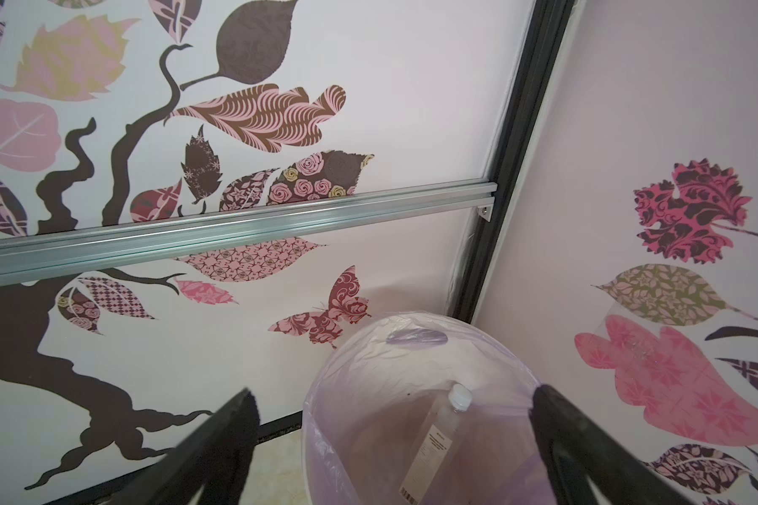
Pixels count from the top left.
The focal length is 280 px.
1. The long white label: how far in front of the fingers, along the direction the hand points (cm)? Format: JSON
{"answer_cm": 19.2}
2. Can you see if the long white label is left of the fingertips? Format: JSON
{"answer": false}
